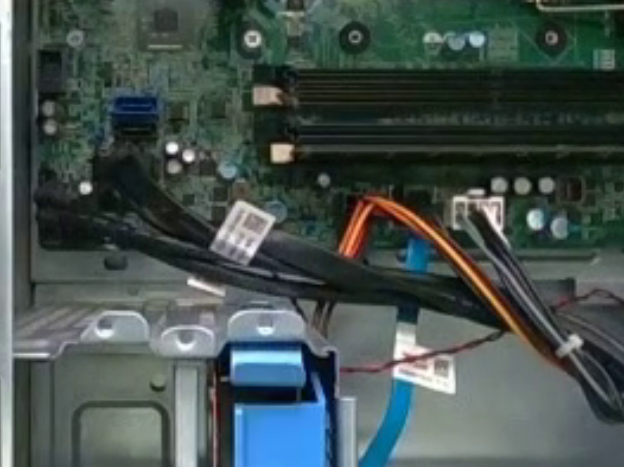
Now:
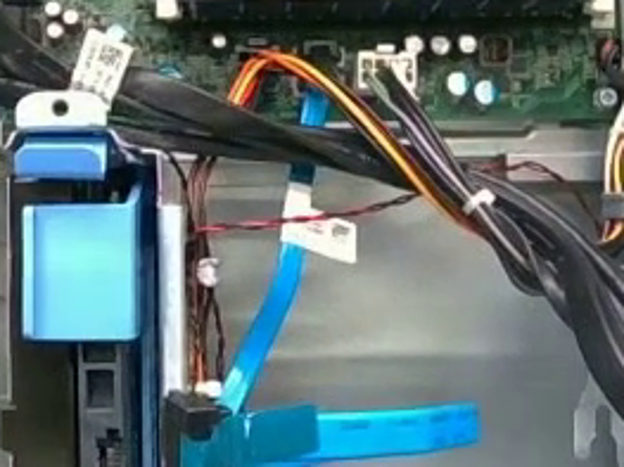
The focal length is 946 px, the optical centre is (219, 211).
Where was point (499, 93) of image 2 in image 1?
[571, 226]
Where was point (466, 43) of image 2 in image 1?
[545, 185]
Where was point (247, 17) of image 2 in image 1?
[350, 159]
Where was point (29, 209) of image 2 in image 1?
[239, 409]
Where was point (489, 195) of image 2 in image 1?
[578, 339]
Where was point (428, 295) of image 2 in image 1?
[500, 402]
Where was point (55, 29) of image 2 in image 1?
[174, 166]
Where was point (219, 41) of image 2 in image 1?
[324, 179]
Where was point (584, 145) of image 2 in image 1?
out of view
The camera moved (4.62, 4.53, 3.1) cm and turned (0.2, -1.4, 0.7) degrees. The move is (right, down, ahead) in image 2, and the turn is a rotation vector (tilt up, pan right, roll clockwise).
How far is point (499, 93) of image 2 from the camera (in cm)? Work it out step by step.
In image 1: (571, 226)
Lens distortion: small
Without the rotation = (571, 226) rotated by (-0.2, 1.4, -0.7) degrees = (598, 225)
Parallax in y = 225 - 93 = 132 px
Pixels from centre = 225 - 211 = 14 px
Depth = (focal length · move down - pixels from centre · move ahead) / parallax = (946 · 4.53 - 14 · 3.1) / 132 = (4285.38 - 43.4) / 132 = 4241.98 / 132 = 32.1 cm
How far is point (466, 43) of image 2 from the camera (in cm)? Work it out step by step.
In image 1: (545, 185)
Lens distortion: small
Without the rotation = (545, 185) rotated by (-0.2, 1.4, -0.7) degrees = (571, 184)
Parallax in y = 184 - 43 = 141 px
Pixels from centre = 184 - 211 = -27 px
Depth = (focal length · move down - pixels from centre · move ahead) / parallax = (946 · 4.53 - (-27) · 3.1) / 141 = (4285.38 - (-83.7)) / 141 = 4369.08 / 141 = 31.0 cm
